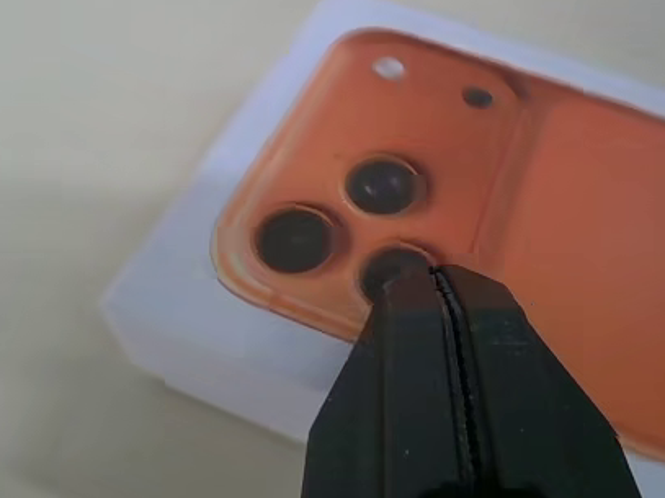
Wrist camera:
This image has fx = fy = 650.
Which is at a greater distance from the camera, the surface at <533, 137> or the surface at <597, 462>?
surface at <533, 137>
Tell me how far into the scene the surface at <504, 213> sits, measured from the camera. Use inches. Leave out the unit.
4.7
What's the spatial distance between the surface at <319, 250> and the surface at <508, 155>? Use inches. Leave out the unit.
1.7
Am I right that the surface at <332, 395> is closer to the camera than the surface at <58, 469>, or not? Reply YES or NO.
YES
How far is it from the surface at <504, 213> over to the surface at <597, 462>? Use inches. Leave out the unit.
2.6
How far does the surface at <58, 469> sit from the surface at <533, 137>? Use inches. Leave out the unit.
4.4
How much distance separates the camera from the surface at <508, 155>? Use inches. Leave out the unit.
5.0
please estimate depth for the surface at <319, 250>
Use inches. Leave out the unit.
4.4
